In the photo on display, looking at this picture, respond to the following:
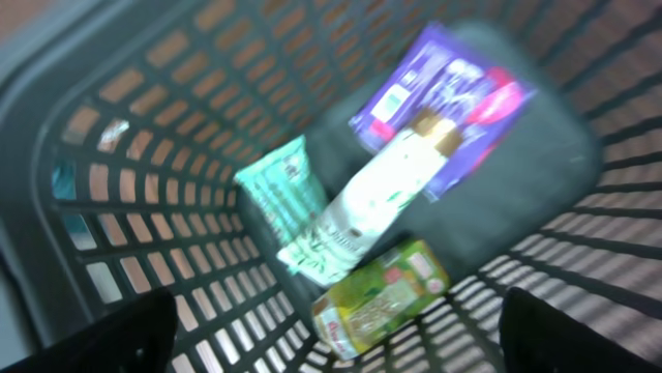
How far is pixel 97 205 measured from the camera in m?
0.220

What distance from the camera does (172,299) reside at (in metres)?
0.094

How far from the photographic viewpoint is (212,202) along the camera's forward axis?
0.338 metres

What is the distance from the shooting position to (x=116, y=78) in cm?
19.7

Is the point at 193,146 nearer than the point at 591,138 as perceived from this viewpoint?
Yes

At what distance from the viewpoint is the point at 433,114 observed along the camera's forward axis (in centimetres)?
29.1

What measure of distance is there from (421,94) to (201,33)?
0.195 m

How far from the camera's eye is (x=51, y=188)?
19.5 cm

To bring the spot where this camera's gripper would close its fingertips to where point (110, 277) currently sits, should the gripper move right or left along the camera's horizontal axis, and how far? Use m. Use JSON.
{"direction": "left", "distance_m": 0.131}

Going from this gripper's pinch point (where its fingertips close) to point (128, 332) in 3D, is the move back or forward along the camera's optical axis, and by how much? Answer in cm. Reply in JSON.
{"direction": "back", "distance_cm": 2.0}

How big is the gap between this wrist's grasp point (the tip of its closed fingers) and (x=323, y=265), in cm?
25.6

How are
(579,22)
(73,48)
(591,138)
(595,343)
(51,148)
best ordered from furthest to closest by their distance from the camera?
(591,138)
(579,22)
(51,148)
(73,48)
(595,343)

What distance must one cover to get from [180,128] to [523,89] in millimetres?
295

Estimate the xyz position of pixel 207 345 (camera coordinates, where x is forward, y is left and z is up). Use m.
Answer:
(0.228, 0.085, -0.108)

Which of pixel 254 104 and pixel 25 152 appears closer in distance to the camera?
pixel 25 152

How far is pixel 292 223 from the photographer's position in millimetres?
358

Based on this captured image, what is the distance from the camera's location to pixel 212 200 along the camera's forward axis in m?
0.338

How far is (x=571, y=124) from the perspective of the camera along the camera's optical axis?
33.9 cm

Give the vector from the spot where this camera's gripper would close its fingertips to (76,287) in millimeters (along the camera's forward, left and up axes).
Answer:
(82, 135, -20)

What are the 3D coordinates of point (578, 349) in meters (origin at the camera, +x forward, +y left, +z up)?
(0.065, -0.048, -0.032)

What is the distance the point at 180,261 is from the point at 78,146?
4.11 inches

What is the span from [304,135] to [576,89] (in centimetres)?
27.4

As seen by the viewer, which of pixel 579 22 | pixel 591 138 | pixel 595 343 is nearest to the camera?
pixel 595 343

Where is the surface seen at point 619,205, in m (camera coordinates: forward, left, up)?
(0.274, -0.237, -0.015)

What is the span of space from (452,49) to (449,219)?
0.168m

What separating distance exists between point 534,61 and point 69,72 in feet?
1.282

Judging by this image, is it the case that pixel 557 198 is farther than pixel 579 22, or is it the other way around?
pixel 557 198
